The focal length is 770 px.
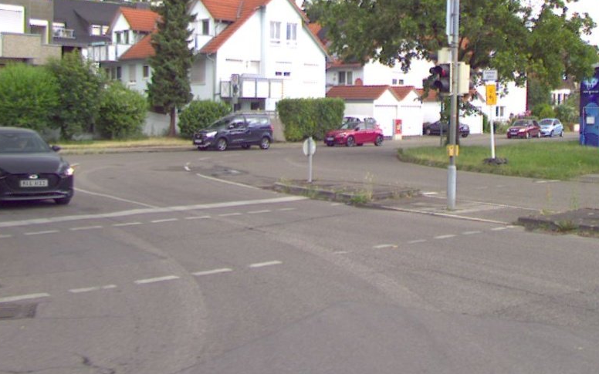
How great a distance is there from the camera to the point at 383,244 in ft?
33.7

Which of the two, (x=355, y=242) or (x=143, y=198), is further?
(x=143, y=198)

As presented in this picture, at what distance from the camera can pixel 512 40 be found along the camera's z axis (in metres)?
28.0

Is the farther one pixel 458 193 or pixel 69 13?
pixel 69 13

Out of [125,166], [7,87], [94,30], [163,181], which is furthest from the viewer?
[94,30]

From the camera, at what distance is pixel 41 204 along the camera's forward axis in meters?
14.7

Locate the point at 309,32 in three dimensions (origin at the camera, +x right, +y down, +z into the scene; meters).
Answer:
(0.75, -10.90, 55.57)

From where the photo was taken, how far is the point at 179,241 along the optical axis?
10382 millimetres

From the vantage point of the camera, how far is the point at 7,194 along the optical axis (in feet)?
45.5

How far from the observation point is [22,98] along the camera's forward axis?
36013mm

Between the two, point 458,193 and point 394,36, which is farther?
point 394,36

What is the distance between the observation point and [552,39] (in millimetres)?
27746

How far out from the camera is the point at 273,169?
2378 cm

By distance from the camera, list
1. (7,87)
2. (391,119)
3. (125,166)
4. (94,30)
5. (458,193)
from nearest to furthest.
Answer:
(458,193)
(125,166)
(7,87)
(391,119)
(94,30)

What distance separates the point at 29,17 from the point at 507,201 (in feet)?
124

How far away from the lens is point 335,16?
91.7 feet

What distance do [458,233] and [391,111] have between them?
47946 millimetres

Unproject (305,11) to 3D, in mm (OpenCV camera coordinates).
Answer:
(413, -12078, 53955)

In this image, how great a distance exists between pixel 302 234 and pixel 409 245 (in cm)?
163

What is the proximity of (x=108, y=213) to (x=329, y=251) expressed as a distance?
5.36 metres

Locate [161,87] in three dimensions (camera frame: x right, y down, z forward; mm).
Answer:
(-7668, -5376, 42601)

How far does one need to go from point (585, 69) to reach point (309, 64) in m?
26.9

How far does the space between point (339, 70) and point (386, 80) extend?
13.7ft
